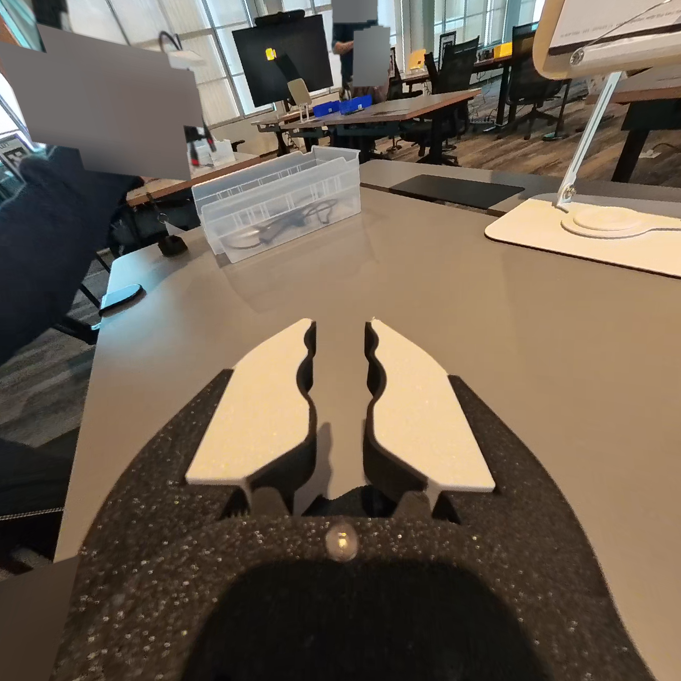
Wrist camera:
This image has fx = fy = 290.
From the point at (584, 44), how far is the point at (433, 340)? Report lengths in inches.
The estimated distance from the point at (433, 340) to the point at (584, 44) is 15.2 inches.
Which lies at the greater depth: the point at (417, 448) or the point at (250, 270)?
In terms of distance to the camera, between the point at (417, 448) and the point at (250, 270) the larger belongs to the point at (250, 270).
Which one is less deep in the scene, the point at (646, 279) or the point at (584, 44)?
The nearer to the camera, of the point at (646, 279) and the point at (584, 44), is the point at (646, 279).
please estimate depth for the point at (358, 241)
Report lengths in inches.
From the lens, the point at (358, 241) is about 18.3 inches away.
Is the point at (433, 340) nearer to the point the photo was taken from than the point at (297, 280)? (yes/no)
yes
